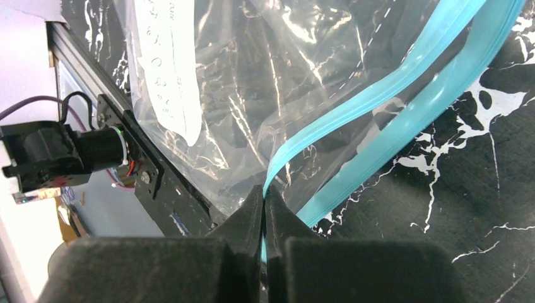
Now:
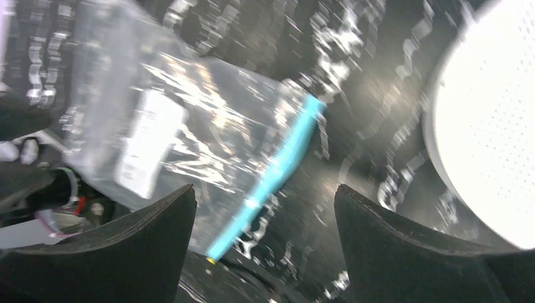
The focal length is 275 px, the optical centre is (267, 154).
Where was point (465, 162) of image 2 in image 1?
out of view
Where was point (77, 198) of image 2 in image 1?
[128, 162]
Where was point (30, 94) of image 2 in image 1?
[84, 35]
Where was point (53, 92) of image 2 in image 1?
[102, 38]
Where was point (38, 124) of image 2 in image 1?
moved
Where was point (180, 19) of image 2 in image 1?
out of view
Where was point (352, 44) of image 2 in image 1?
out of view
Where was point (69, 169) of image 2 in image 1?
[120, 129]
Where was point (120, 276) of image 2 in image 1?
on the gripper
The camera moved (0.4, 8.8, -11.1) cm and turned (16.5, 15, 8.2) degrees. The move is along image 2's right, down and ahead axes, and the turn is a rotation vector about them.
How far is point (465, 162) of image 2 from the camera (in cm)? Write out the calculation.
Same point in image 1: out of view, so can't triangulate
Estimated depth ≈ 18.8 cm
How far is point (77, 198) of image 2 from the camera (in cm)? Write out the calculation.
Same point in image 1: (128, 162)
Lens distortion: small
Corrected for the turn = (128, 162) rotated by (-16.5, -15, -8.2) degrees = (16, 287)
Disparity in y = 287 - 198 = 89 px
Pixels from centre = 287 - 154 = 133 px
Depth = (focal length * move down - pixels from centre * move ahead) / disparity = (275 * 8.8 - 133 * (-11.1)) / 89 = (2420 - (-1476.3)) / 89 = 3896.3 / 89 = 43.8 cm
